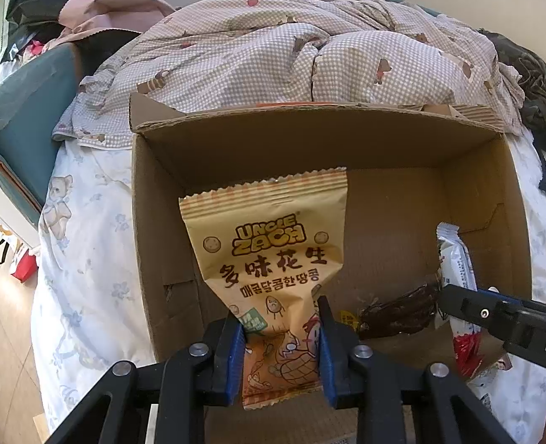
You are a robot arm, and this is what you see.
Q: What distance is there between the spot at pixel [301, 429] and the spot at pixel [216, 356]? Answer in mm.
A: 94 millimetres
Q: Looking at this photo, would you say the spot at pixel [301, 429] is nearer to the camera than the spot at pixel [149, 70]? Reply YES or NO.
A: YES
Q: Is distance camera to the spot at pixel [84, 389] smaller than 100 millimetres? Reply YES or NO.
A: NO
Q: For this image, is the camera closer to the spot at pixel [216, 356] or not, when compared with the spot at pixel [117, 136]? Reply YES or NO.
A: YES
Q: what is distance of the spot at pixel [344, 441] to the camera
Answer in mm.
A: 127 millimetres
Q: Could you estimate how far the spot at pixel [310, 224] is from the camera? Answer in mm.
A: 88 millimetres
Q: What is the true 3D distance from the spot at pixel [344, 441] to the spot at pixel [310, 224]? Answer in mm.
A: 163 millimetres
